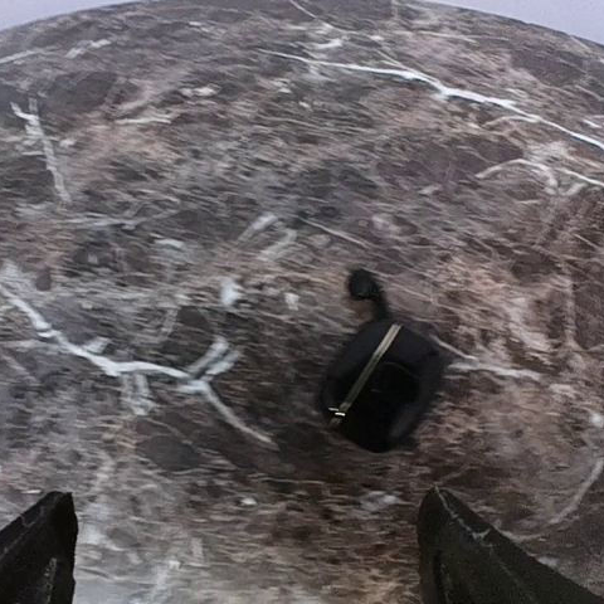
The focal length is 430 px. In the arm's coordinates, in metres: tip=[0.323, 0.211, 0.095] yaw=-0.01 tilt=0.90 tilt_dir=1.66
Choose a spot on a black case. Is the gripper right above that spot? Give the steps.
Black case: at (378, 384)
Going straight down, the gripper lands at: (274, 511)
Gap right in the image: about 0.045 m
Gap up in the image: about 0.047 m
Image right, in the arm's axes = (cos(yaw), sin(yaw)) = (cos(-0.01), sin(-0.01)) = (1.000, -0.010)
Image up, in the arm's axes = (-sin(yaw), cos(yaw)) = (0.010, 1.000)
Move = gap right * image right + gap up * image up = 0.045 * (1.000, -0.010) + 0.047 * (0.010, 1.000) = (0.045, 0.047) m
New position = tip + move = (0.323, 0.211) + (0.045, 0.047) = (0.368, 0.258) m
Length of the move = sqrt(0.045^2 + 0.047^2) = 0.065 m
Lined up (within 0.02 m)? 0.065 >= 0.02, so no
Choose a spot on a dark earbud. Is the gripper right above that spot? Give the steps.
Dark earbud: at (363, 283)
Going straight down, the gripper lands at: (274, 511)
Gap right in the image: about 0.045 m
Gap up in the image: about 0.098 m
Image right, in the arm's axes = (cos(yaw), sin(yaw)) = (cos(-0.01), sin(-0.01)) = (1.000, -0.010)
Image up, in the arm's axes = (-sin(yaw), cos(yaw)) = (0.010, 1.000)
Move = gap right * image right + gap up * image up = 0.045 * (1.000, -0.010) + 0.098 * (0.010, 1.000) = (0.046, 0.098) m
New position = tip + move = (0.323, 0.211) + (0.046, 0.098) = (0.369, 0.309) m
Length of the move = sqrt(0.046^2 + 0.098^2) = 0.108 m
Lined up (within 0.02 m)? 0.108 >= 0.02, so no
